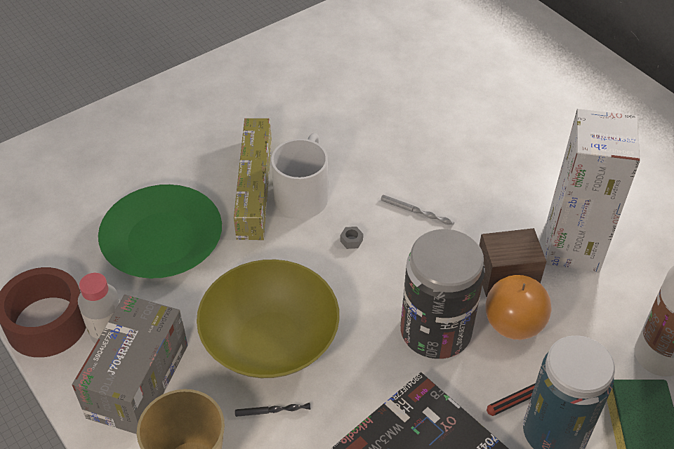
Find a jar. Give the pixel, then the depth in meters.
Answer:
(441, 293), 0.985 meters

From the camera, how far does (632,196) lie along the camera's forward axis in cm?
125.1

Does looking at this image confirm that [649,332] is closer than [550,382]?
No

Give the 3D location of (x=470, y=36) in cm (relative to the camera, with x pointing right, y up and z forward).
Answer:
(21.3, 30.0, 147.3)

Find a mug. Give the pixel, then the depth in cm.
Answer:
[300,190], 118.0 cm

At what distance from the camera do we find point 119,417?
3.273 ft

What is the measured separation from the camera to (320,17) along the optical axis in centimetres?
150.2

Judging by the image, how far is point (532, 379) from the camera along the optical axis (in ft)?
3.494

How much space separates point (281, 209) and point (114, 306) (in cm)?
27.2

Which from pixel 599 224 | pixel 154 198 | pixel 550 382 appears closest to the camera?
pixel 550 382

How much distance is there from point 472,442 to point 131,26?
203.6 centimetres

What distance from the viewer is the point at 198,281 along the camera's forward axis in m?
1.155

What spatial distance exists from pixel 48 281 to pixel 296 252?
305 millimetres

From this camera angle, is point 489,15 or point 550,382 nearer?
point 550,382

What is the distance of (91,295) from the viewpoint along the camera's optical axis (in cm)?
102.7

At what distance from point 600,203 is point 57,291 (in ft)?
2.154

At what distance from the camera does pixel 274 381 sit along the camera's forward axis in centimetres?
106.3

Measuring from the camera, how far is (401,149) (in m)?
1.308

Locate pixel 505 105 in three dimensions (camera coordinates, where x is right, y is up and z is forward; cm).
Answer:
(24.8, 17.6, 136.7)
